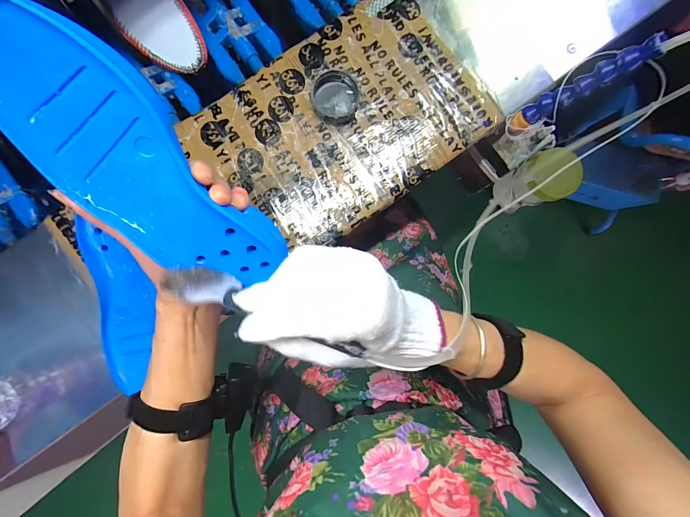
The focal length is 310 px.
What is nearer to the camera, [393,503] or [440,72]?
[393,503]

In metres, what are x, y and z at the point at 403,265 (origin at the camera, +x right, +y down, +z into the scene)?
(0.098, 0.011, 0.514)

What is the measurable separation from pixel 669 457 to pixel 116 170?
0.459 m

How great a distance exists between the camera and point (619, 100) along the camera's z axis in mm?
675

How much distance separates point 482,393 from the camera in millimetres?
408

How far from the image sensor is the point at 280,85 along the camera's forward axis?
407 millimetres

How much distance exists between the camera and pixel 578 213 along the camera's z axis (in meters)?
1.133

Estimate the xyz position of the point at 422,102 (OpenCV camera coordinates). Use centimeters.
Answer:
(10.4, -21.1, 41.7)

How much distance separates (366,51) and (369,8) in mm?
57

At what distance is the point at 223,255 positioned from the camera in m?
0.258

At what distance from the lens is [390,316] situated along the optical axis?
0.200 m

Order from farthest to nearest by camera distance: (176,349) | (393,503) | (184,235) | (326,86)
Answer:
1. (326,86)
2. (176,349)
3. (184,235)
4. (393,503)

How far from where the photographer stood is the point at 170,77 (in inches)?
17.39

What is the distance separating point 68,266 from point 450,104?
55.0 centimetres

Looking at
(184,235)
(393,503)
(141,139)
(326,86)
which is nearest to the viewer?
(393,503)

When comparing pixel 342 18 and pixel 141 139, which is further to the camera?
pixel 342 18

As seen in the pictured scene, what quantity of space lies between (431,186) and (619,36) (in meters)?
0.348

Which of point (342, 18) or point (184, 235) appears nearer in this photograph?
point (184, 235)

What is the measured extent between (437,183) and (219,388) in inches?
21.99

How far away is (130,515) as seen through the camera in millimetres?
270

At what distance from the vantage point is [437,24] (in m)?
0.423

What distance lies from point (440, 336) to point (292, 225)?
239mm

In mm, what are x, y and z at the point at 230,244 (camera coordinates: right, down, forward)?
(-95, -12, 255)
